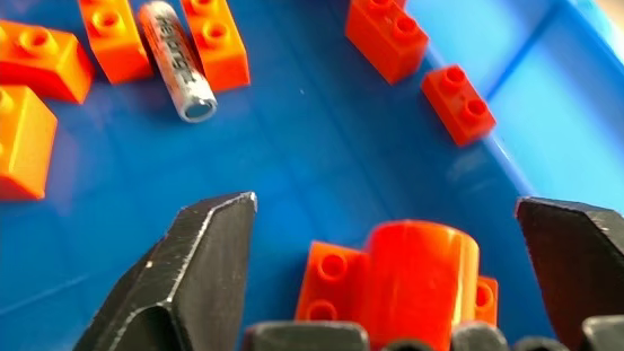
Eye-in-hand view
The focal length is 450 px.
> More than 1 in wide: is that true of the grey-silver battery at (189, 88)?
no
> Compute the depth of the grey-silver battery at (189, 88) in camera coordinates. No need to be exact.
It's 0.15 m away.
